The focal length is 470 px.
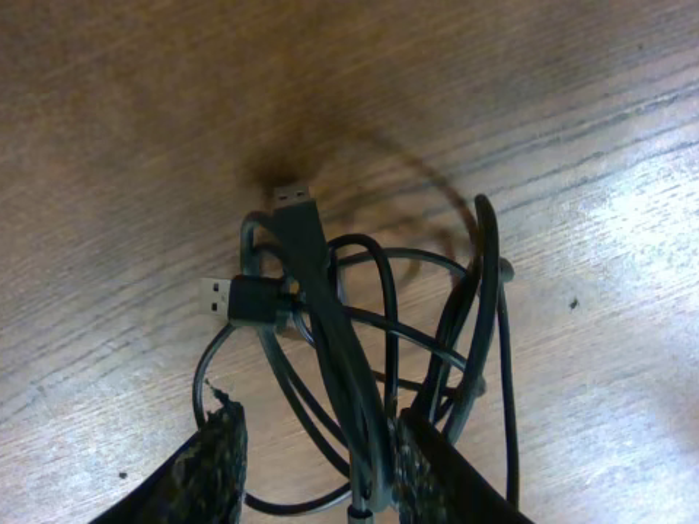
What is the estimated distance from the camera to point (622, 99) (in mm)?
173

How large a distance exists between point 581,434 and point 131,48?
0.266m

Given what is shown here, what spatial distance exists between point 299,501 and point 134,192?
6.85 inches

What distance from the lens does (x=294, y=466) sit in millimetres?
229

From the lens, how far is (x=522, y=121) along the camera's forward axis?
170 mm

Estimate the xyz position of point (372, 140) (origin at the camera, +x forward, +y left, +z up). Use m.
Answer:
(0.165, -0.008, 0.042)

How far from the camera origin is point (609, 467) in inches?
10.44

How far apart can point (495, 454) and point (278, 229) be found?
17.5 centimetres

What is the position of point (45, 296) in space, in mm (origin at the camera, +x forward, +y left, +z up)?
(171, 113, -13)

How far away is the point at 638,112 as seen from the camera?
0.176 metres

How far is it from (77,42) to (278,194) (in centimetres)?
7.6

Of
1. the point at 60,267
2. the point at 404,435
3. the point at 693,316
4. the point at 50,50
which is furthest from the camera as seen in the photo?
the point at 693,316

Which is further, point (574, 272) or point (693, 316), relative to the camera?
point (693, 316)

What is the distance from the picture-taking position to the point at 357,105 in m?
0.159

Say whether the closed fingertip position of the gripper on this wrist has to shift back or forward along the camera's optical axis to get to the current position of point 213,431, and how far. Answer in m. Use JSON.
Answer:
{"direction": "back", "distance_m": 0.018}

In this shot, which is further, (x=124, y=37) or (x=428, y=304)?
(x=428, y=304)

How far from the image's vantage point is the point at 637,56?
167 mm

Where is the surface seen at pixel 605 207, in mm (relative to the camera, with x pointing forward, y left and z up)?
(191, -101, 22)

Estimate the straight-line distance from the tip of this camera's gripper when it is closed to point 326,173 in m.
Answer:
0.097

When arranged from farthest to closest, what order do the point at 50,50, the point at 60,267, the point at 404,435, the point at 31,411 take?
the point at 31,411 → the point at 60,267 → the point at 50,50 → the point at 404,435

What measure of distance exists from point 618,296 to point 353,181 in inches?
5.21

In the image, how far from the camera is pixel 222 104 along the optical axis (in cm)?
15.2

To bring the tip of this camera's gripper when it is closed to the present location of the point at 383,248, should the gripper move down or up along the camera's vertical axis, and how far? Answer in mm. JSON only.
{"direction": "up", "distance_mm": 39}

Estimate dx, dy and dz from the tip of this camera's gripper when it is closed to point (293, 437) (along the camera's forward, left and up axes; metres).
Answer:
(0.125, 0.022, -0.048)

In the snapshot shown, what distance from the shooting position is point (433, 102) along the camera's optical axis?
16.3 cm

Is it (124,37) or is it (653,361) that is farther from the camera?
(653,361)

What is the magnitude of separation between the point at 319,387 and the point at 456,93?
0.132 metres
